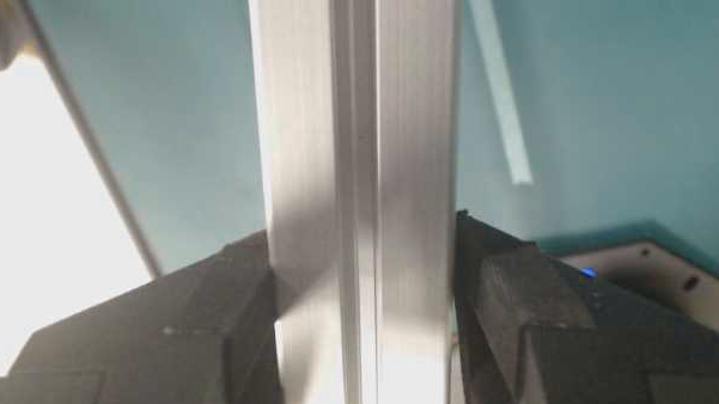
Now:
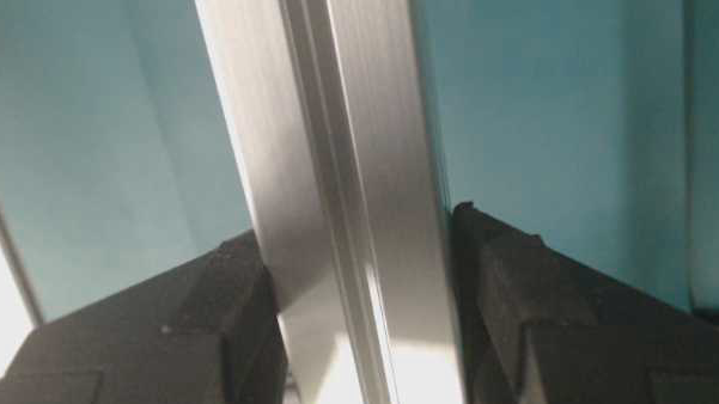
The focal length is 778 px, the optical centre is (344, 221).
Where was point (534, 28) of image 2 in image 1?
[674, 1]
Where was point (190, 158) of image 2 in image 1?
hidden
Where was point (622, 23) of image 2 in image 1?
out of view
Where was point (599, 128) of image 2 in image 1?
out of view
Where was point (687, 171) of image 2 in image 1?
out of view
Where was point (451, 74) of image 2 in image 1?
[588, 55]
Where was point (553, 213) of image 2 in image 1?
[700, 190]
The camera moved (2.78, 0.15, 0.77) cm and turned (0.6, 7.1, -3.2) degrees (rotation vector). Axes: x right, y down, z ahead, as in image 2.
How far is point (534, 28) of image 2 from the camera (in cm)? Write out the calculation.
Same point in image 1: (674, 1)
Lens distortion: small
With the camera's turn undone = (674, 1) rotated by (-0.6, -7.1, 3.2) degrees = (576, 34)
Parallax in x = 576 - 534 = 42 px
Pixels from centre = 576 - 344 = 232 px
Depth = (focal length × move right - pixels from centre × move ahead) / parallax = (778 × 2.78 - 232 × 0.77) / 42 = (2162.84 - 178.64) / 42 = 1984.2 / 42 = 47.2 cm
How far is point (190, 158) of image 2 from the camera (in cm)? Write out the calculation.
Same point in image 1: hidden, so can't triangulate
Estimated depth ≈ 51.5 cm
